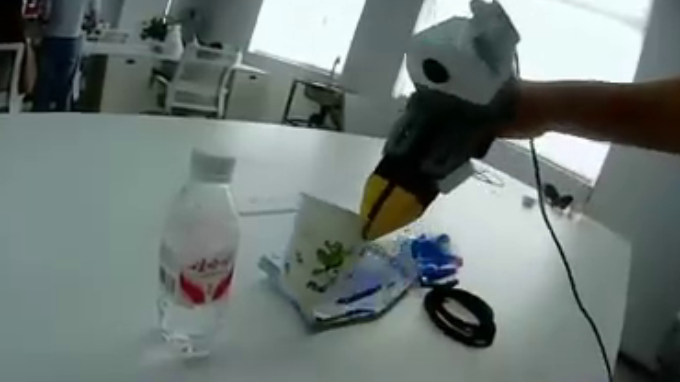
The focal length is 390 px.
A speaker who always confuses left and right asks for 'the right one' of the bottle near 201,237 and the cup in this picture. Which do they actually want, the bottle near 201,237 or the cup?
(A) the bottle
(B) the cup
A
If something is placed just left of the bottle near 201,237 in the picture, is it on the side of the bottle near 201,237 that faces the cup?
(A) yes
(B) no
B
